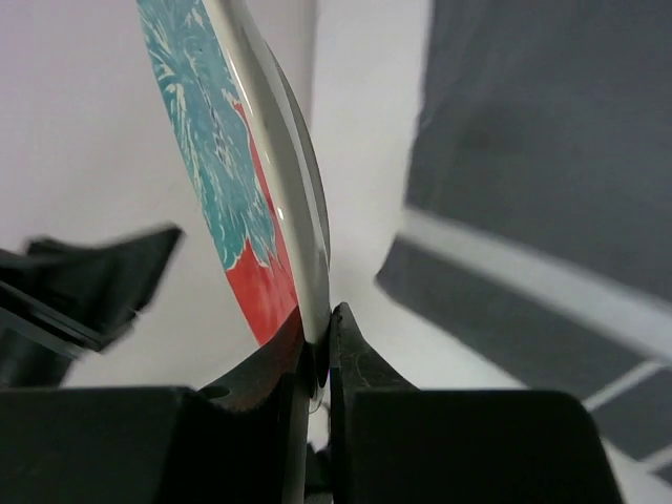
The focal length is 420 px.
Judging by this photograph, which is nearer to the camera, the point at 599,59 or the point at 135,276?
the point at 599,59

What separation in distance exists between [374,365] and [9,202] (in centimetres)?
66.8

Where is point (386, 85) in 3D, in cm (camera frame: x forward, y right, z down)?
(47.6, 5.6, -19.5)

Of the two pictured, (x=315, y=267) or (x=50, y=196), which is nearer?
(x=315, y=267)

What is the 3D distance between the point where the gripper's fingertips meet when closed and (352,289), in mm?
447

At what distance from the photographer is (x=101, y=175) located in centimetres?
60.3

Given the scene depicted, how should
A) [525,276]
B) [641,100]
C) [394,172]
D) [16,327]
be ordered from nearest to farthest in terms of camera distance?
[641,100]
[16,327]
[525,276]
[394,172]

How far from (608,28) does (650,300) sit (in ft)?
0.56

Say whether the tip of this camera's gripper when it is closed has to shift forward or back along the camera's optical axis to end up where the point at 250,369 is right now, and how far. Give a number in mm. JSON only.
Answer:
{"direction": "back", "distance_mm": 63}

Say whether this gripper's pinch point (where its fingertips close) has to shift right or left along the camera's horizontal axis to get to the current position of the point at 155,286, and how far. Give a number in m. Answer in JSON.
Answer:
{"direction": "left", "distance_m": 0.132}

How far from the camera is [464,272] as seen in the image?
1.281 feet

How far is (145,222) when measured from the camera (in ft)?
2.14

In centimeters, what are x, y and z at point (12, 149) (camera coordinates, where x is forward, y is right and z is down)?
(54.6, -43.4, -14.1)

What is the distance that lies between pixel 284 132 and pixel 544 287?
0.28 m

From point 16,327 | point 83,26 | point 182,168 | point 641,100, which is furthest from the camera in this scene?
point 182,168

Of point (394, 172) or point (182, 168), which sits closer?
point (394, 172)

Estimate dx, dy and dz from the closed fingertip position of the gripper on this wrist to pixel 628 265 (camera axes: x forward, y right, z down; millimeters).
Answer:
(112, 190, -13)

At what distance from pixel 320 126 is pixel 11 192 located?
44.2 centimetres

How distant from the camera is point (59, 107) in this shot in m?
0.55

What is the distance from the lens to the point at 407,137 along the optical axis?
0.45 m

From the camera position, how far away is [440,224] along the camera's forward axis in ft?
1.35

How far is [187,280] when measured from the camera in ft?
2.34

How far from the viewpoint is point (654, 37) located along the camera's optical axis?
23.3 cm

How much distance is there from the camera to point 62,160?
1.887 feet

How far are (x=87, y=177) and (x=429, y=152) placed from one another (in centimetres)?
48.9

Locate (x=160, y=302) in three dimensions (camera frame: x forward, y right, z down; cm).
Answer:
(70.4, -30.3, 8.1)

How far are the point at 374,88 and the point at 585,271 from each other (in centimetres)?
32.9
